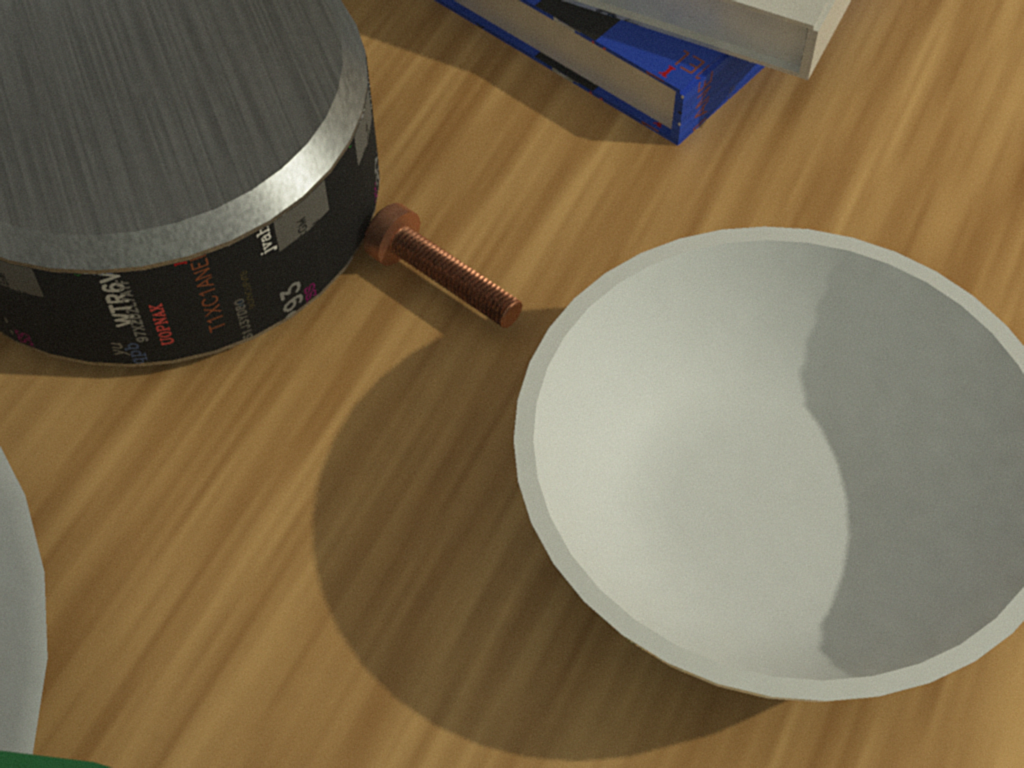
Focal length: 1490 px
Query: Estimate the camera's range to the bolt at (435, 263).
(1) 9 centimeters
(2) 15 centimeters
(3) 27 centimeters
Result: (3)
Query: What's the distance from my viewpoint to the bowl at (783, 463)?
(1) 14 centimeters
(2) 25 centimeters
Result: (2)
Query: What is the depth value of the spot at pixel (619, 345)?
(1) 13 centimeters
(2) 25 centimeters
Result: (2)
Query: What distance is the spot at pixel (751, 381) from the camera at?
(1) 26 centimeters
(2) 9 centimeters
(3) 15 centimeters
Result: (1)
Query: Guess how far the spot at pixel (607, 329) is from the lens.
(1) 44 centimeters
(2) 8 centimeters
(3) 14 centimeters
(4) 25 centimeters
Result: (4)
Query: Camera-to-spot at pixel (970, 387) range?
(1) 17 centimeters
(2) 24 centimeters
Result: (2)
